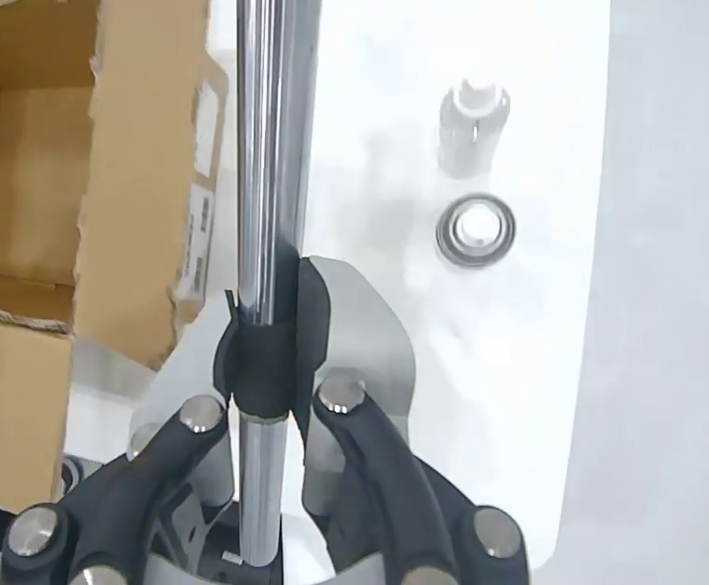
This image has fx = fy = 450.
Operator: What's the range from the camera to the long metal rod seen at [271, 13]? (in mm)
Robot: 79 mm
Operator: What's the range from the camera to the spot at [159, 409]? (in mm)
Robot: 84 mm
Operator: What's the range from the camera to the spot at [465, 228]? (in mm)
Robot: 273 mm
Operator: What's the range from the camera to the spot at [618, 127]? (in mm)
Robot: 874 mm
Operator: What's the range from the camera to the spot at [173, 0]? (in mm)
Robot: 204 mm
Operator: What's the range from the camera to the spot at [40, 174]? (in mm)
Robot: 435 mm
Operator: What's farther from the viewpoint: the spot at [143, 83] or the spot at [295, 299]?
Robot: The spot at [143, 83]
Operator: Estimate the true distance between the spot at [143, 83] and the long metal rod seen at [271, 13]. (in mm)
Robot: 179 mm
